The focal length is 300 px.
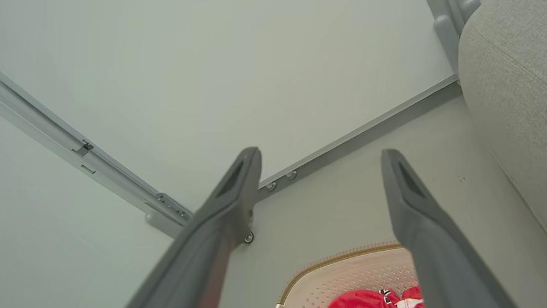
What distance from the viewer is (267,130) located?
837mm

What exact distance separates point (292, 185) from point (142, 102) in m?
0.49

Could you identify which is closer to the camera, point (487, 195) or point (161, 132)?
point (487, 195)

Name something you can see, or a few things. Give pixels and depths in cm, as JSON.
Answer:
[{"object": "basket", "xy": [341, 272], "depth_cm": 49.3}]

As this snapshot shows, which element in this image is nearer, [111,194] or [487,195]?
[487,195]

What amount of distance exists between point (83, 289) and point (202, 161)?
0.40 meters

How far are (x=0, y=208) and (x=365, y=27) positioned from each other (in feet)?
2.79

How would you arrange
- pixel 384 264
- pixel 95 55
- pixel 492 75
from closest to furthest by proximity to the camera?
pixel 492 75 → pixel 384 264 → pixel 95 55

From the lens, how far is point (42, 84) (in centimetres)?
80.6

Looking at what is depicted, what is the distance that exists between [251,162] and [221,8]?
64.1 cm

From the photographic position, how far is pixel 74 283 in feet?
2.30

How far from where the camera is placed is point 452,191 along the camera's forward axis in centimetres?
57.4

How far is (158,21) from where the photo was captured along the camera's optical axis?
68.3 cm

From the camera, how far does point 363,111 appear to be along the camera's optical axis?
0.78m

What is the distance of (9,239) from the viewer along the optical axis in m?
0.65

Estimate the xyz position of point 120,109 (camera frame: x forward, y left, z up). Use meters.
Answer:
(0.834, 0.400, 0.120)

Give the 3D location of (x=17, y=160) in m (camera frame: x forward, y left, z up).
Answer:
(0.712, 0.561, -0.014)

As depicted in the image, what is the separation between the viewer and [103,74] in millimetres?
774
